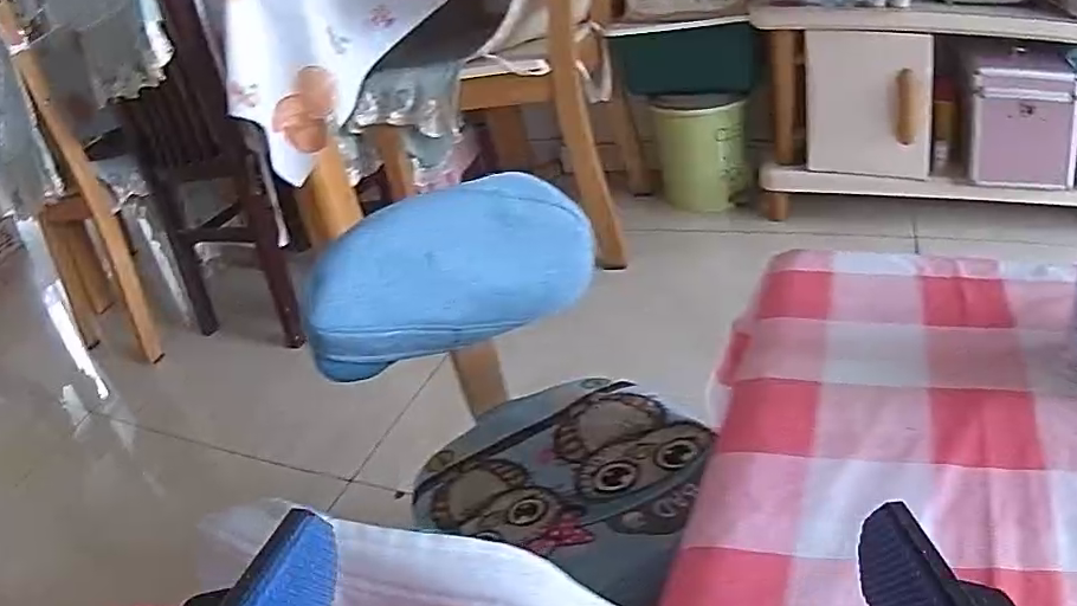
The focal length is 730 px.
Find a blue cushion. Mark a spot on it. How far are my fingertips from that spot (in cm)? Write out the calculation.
Where the fingertips would meet: pixel (602, 509), depth ≈ 13.1 cm
Blue cushion: pixel (437, 271), depth ≈ 58.5 cm
Ahead = object depth − fingertip depth = 58.5 − 13.1 = 45.4 cm
Right of the fingertips ≈ -13.6 cm
Down from the fingertips ≈ -7.4 cm
Total distance = √(ahead² + right² + down²) = √(45.4² + (-13.6)² + (-7.4)²) = 48.0 cm
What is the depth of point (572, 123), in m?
1.276
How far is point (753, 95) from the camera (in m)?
1.437
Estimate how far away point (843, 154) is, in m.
1.350
